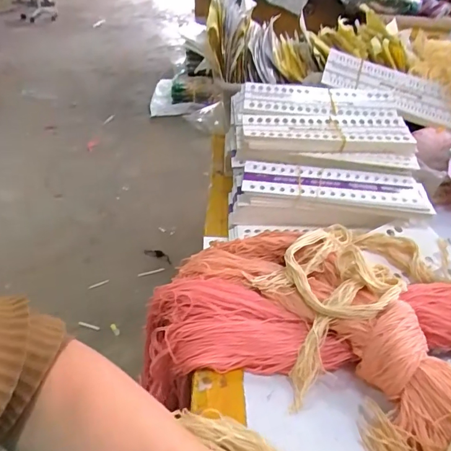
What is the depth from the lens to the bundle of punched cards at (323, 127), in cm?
70.4
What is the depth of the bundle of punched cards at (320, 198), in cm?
61.7
